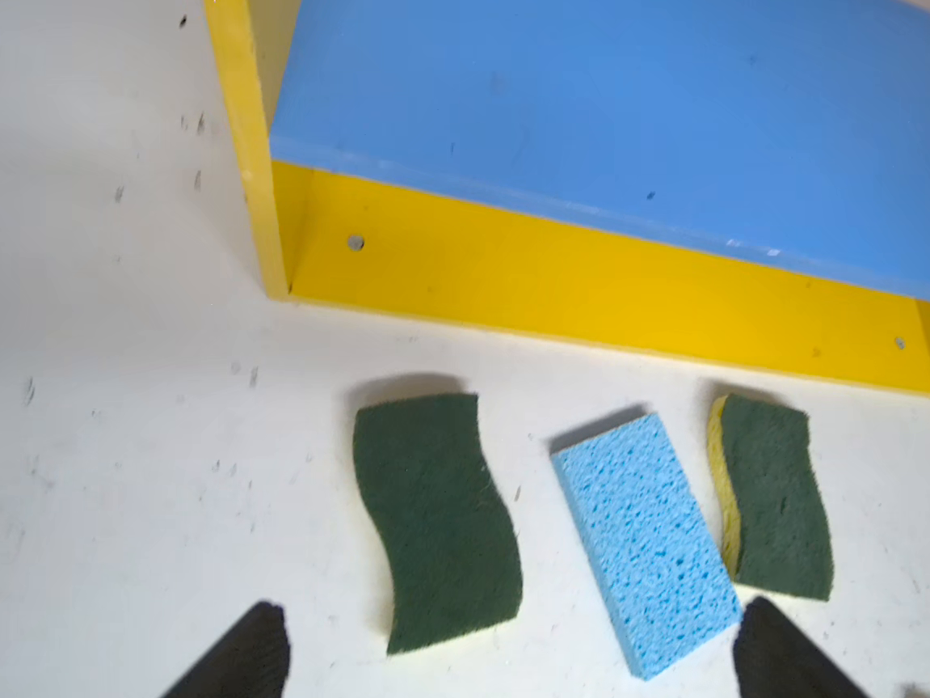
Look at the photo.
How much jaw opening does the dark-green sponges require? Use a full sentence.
The dark-green sponges is approximately 0.067 metres in width.

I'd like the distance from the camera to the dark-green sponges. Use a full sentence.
The dark-green sponges has a depth from the camera of 0.276 metres.

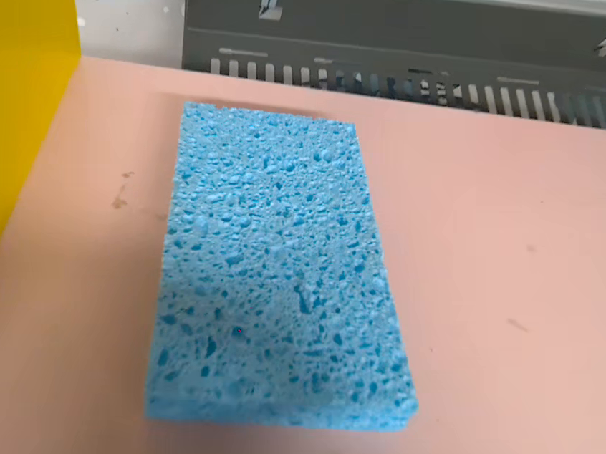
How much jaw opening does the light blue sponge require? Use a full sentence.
The light blue sponge is approximately 0.073 metres in width.

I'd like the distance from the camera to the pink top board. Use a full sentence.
The pink top board has a depth from the camera of 0.195 metres.

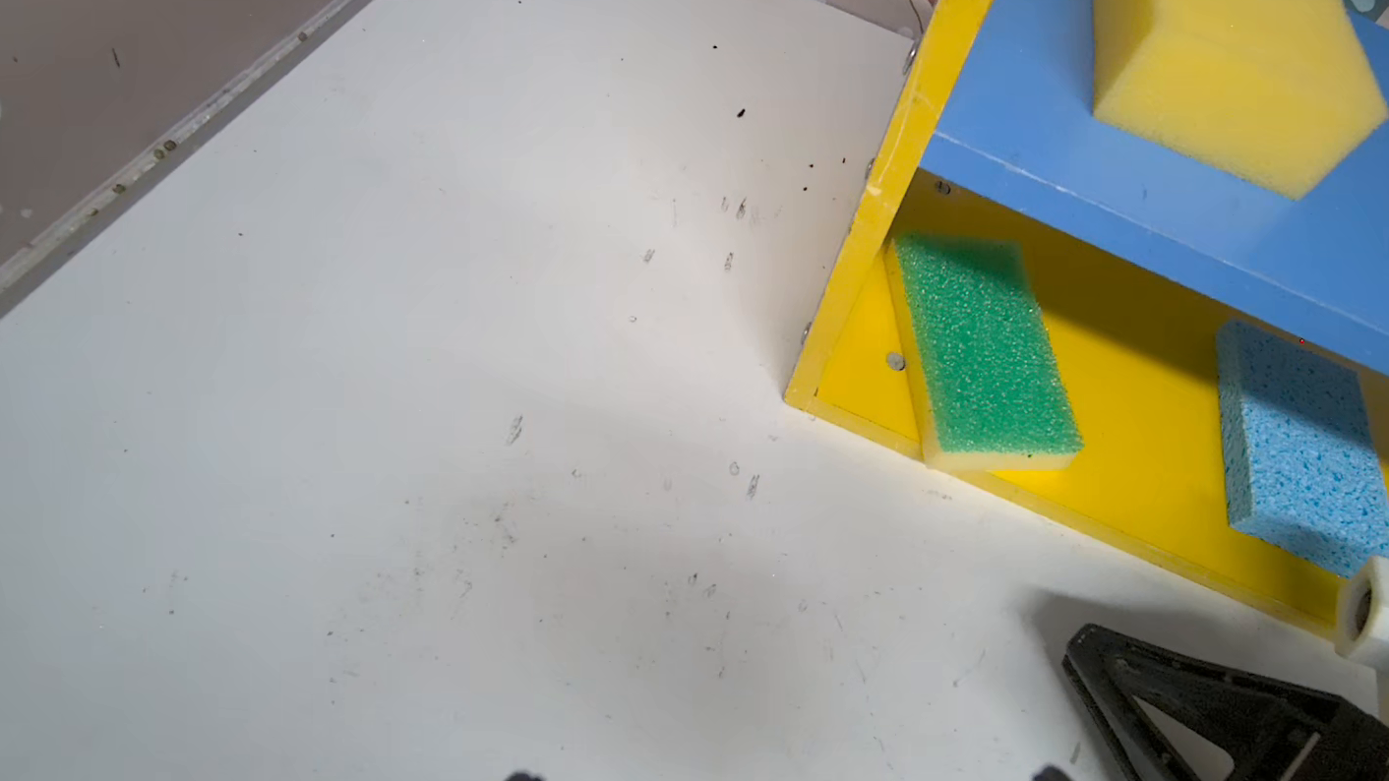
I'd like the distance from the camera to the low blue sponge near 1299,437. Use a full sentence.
The low blue sponge near 1299,437 has a depth from the camera of 0.329 metres.

